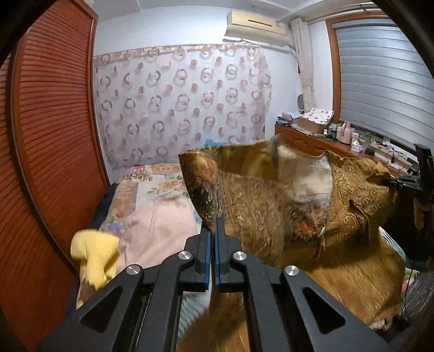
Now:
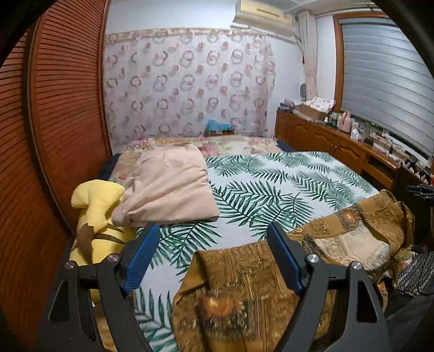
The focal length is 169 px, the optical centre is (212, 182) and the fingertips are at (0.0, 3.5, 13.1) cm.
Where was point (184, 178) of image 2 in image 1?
[173, 248]
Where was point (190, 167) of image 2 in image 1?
[178, 236]
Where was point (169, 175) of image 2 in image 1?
[157, 247]
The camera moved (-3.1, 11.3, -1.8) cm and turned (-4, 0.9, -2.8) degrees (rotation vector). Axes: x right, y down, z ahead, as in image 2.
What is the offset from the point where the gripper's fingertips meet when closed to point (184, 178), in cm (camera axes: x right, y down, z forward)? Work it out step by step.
Same point in image 1: (173, 248)
Lens distortion: too large to triangulate
Depth: about 31.6 cm
Right of the camera = (x - centre x) * depth / focal length = (184 - 212) * 31.6 / 169 = -5.2 cm
Down from the camera = (y - centre y) * depth / focal length = (178 - 182) * 31.6 / 169 = -0.7 cm
Offset = (right, down, depth) - fingertips = (-5.2, -0.7, 31.6) - (0.0, 3.5, 13.1) = (-5.2, -4.2, 18.5) cm
Between the fingers? no
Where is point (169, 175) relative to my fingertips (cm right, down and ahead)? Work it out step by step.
Same point in image 1: (157, 247)
Lens distortion: too large to triangulate
Depth: about 31.6 cm
Right of the camera: about -8.3 cm
Down from the camera: about -1.4 cm
Offset = (right, down, depth) - fingertips = (-8.3, -1.4, 31.6) - (0.0, 3.5, 13.1) = (-8.3, -4.9, 18.5) cm
Between the fingers? no
